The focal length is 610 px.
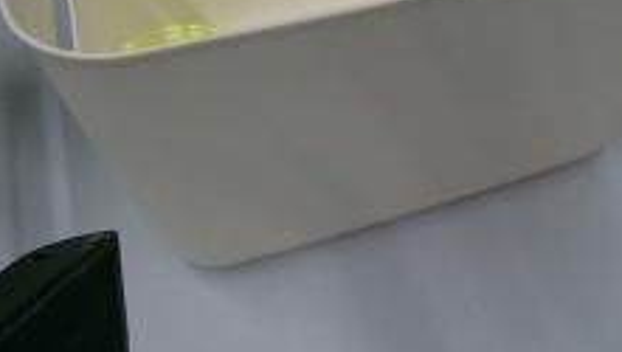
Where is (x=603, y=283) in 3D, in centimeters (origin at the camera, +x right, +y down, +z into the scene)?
(13.9, 5.1, 27.7)

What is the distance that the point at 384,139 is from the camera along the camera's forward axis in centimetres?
23.8

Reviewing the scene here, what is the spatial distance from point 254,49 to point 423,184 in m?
0.126

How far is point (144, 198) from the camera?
233 millimetres

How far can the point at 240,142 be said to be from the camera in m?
0.214

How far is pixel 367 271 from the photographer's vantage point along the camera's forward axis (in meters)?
0.290

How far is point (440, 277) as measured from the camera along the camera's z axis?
0.285 meters

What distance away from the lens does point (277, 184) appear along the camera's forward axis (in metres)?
0.243

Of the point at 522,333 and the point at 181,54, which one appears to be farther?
the point at 522,333

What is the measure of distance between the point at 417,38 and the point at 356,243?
0.433 feet

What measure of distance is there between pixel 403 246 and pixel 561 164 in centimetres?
9.5

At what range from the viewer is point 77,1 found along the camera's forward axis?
28.6 centimetres

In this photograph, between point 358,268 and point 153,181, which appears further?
point 358,268

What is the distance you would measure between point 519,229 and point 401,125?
0.105 meters

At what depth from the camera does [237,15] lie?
0.380m

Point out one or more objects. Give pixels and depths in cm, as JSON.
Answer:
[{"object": "bin", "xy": [372, 80], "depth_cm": 20.5}]

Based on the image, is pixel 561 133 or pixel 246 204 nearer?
pixel 246 204

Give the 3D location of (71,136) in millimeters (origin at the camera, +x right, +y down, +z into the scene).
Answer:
(-131, -21, 351)
